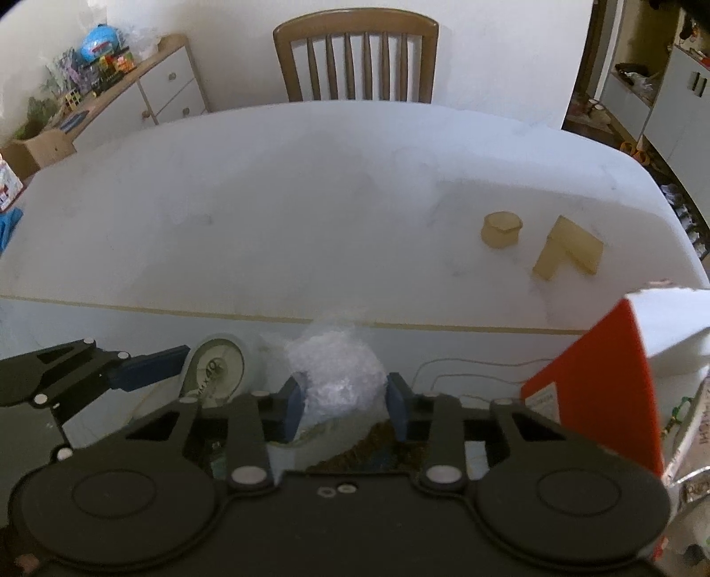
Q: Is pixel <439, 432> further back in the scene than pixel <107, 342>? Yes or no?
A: no
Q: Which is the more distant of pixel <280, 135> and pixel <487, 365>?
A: pixel <280, 135>
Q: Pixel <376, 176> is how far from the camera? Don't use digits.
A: twenty-eight centimetres
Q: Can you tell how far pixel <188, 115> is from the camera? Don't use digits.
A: eighty-six centimetres
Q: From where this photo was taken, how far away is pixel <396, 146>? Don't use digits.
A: thirty centimetres
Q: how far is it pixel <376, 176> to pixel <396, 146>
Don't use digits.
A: five centimetres
